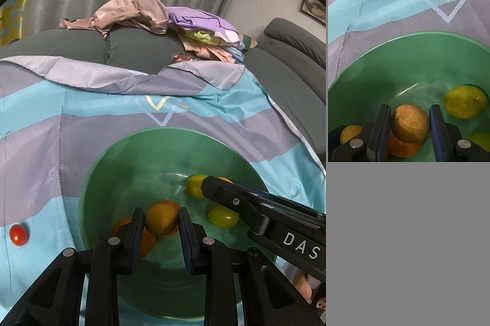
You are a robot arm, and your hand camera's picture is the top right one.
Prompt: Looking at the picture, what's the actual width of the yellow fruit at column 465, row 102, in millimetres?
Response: 39 millimetres

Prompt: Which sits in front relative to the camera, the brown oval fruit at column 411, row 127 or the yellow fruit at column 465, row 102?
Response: the brown oval fruit

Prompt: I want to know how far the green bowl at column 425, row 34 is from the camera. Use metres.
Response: 0.175 metres

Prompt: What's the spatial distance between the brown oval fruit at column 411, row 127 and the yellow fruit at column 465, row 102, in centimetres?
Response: 7.3 centimetres

